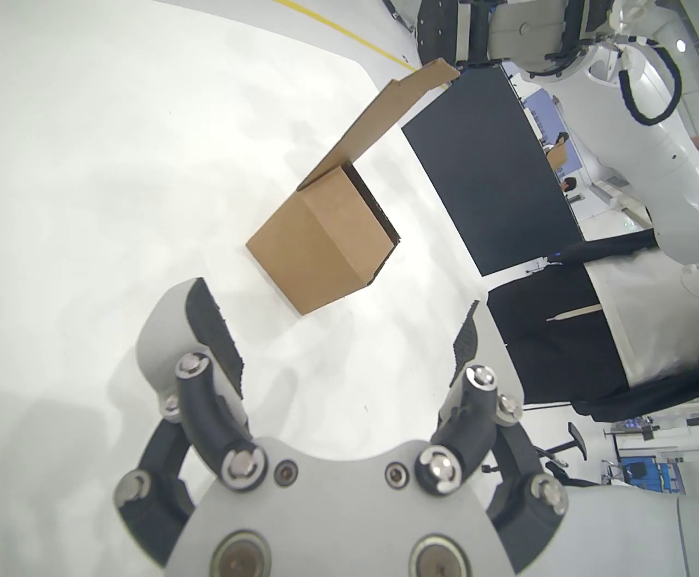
1. The black chair at pixel (573, 443) is how far from the camera?
116.1 centimeters.
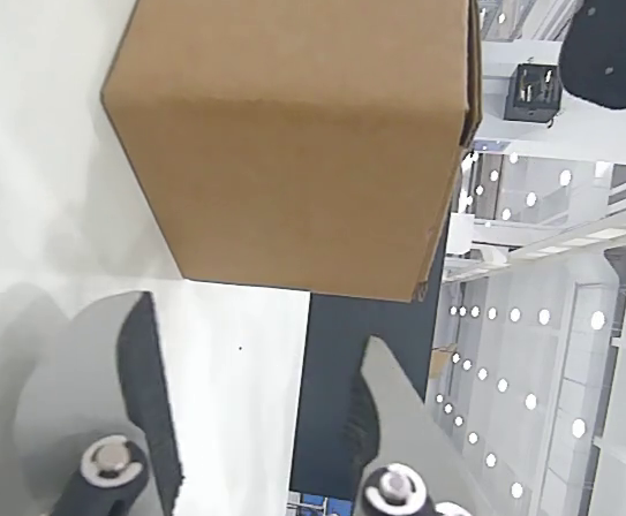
2. The carton at pixel (298, 109) is how far from the camera?
12.8 centimeters.
